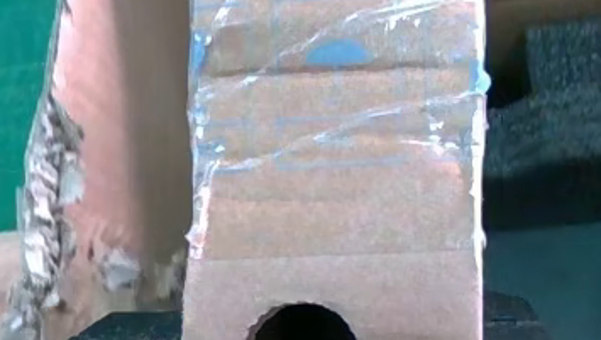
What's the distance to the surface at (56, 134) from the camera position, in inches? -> From the lens, the surface at (56, 134) is about 10.3 inches away.
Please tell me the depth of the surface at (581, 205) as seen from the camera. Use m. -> The surface at (581, 205) sits 0.419 meters from the camera.
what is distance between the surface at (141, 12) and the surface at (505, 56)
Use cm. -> The surface at (141, 12) and the surface at (505, 56) are 21.4 centimeters apart.
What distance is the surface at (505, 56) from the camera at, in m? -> The camera sees the surface at (505, 56) at a depth of 0.437 meters.
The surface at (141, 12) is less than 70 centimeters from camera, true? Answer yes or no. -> Yes.
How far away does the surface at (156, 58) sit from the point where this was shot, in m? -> The surface at (156, 58) sits 0.343 meters from the camera.
